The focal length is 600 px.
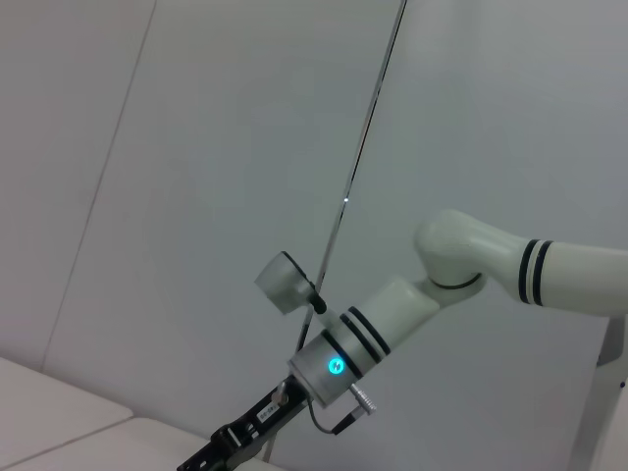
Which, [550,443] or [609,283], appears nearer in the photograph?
[609,283]

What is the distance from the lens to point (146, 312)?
923 mm

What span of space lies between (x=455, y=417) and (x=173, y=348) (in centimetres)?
42.2

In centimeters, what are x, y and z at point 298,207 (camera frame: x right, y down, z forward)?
(-1.2, -4.8, 88.5)

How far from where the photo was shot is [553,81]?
0.824 metres

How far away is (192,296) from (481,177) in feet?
1.500

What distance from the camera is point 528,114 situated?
828mm

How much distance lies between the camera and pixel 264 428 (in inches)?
23.87

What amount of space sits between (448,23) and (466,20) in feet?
0.080

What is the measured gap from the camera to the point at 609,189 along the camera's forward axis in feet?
2.622

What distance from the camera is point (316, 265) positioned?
2.866ft

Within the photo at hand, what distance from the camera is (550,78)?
2.707 feet

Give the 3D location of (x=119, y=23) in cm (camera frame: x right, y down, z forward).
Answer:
(-29.9, -34.5, 96.1)

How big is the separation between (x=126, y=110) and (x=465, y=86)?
0.520 m

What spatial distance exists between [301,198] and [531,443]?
0.457 metres

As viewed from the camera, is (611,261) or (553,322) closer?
(611,261)

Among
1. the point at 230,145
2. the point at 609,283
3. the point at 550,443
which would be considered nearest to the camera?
the point at 609,283

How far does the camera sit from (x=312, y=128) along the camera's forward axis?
2.917 ft

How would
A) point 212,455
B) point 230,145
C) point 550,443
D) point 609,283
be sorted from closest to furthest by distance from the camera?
point 609,283
point 212,455
point 550,443
point 230,145

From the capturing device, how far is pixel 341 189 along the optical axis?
0.874m

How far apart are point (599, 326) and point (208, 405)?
554mm

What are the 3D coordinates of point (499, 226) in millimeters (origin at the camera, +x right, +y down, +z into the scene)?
(264, -18, 823)

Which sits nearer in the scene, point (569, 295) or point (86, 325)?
point (569, 295)
